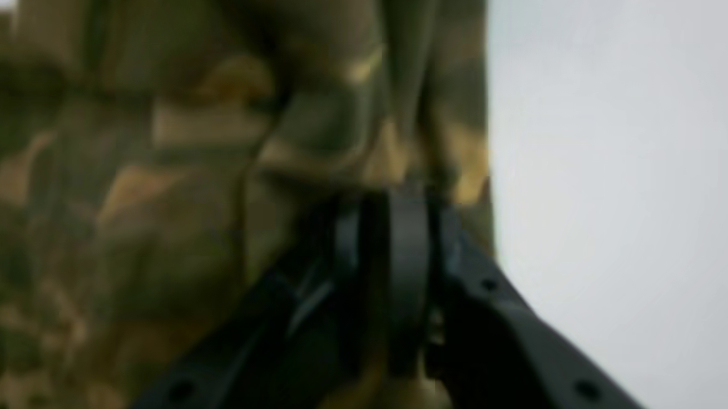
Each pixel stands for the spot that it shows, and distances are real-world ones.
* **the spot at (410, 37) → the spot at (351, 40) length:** 19 mm
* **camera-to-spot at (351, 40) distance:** 118 mm
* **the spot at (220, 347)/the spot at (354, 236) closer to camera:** the spot at (220, 347)
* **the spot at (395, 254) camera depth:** 90 mm
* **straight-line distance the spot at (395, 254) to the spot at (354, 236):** 10 mm
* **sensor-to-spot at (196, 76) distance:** 126 mm
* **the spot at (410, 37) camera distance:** 128 mm
